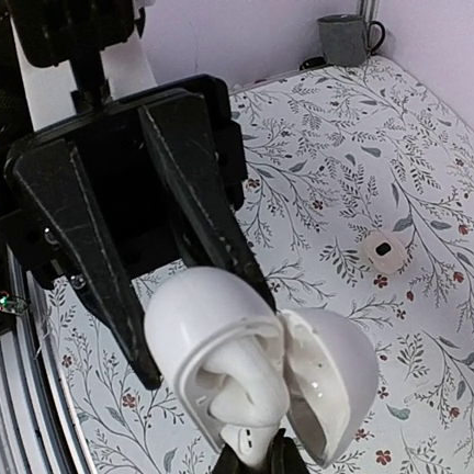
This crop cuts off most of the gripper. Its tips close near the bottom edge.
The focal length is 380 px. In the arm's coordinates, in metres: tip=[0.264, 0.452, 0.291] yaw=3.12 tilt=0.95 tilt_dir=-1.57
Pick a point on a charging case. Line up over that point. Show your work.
Charging case: pixel (246, 367)
Spot straight below the gripper: (258, 452)
Error right in the image ≈ 0.000 m
Error up in the image ≈ 0.015 m
Image right, in the arm's axes = (cos(yaw), sin(yaw)) = (cos(3.12), sin(3.12)) = (-1.000, 0.022)
Image up, in the arm's axes = (-sin(yaw), cos(yaw)) = (-0.022, -1.000)
Move = error right × image right + error up × image up = 0.000 × (-1.000, 0.022) + 0.015 × (-0.022, -1.000) = (0.000, -0.015) m
Target = tip + move = (0.264, 0.452) + (0.000, -0.015) = (0.264, 0.437) m
Length of the move = √(0.000² + (-0.015)²) = 0.015 m
Lined up before the move (within 0.02 m)? 0.015 < 0.02, so yes
